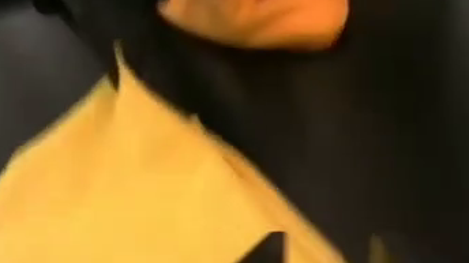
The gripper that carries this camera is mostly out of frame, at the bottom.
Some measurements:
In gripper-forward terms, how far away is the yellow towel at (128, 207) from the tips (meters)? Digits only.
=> 0.124
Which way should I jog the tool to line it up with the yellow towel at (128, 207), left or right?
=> left
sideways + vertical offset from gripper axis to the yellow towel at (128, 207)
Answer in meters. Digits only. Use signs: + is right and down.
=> (-0.100, 0.043)
